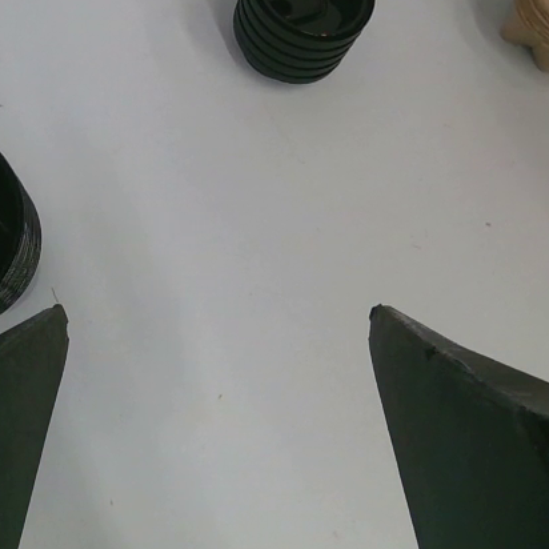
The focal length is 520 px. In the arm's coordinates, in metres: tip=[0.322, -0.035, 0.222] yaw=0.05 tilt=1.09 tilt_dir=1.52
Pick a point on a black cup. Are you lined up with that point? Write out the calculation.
Black cup: at (304, 8)
Where the gripper would land if lowered straight down: (164, 346)
Error right in the picture ≈ 0.092 m
Error up in the picture ≈ 0.232 m
Picture right, in the arm's axes = (cos(yaw), sin(yaw)) = (cos(0.05), sin(0.05)) = (0.999, 0.050)
Picture up, in the arm's axes = (-sin(yaw), cos(yaw)) = (-0.050, 0.999)
Move = error right × picture right + error up × picture up = 0.092 × (0.999, 0.050) + 0.232 × (-0.050, 0.999) = (0.080, 0.236) m
Target = tip + move = (0.322, -0.035) + (0.080, 0.236) = (0.402, 0.201) m
Distance to move = √(0.080² + 0.236²) = 0.249 m
Lined up (within 0.02 m)? 0.249 ≥ 0.02, so no
